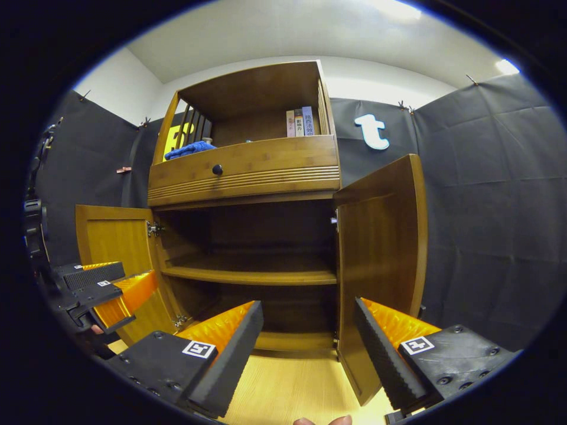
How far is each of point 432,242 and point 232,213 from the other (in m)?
1.094

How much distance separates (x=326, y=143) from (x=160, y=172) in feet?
1.562

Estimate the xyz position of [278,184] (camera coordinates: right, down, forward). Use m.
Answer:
(-0.012, -0.072, 0.422)

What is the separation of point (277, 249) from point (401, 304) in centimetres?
72.0

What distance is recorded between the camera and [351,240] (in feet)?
1.019

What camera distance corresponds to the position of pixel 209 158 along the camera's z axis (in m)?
0.451

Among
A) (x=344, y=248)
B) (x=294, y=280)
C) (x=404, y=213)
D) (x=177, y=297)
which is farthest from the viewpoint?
(x=177, y=297)

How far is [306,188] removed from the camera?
413 mm

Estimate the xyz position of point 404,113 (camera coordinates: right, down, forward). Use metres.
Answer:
(0.791, -0.776, 0.917)

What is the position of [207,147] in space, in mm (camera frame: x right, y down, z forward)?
(-235, -222, 509)

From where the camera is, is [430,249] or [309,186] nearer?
[309,186]

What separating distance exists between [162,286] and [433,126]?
1.583 m

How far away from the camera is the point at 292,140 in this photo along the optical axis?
1.387 feet

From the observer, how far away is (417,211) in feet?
0.396

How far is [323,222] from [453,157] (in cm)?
83.2

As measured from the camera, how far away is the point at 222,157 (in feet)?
1.460

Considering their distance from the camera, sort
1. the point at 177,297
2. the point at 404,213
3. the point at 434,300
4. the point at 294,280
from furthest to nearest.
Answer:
the point at 434,300, the point at 177,297, the point at 294,280, the point at 404,213

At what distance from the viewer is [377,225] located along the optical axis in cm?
20.1

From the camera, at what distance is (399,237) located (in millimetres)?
151

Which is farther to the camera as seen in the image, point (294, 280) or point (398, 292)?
point (294, 280)

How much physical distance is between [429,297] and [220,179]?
1.245 meters

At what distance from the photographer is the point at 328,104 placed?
0.423 m

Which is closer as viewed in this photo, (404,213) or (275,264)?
(404,213)
